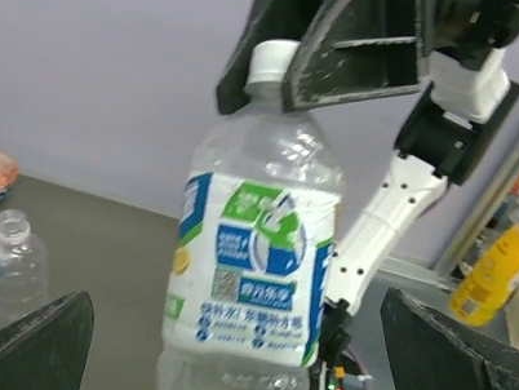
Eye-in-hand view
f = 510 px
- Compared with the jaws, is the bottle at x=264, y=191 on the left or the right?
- Right
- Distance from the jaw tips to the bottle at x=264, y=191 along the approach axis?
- Roughly 5.5 centimeters
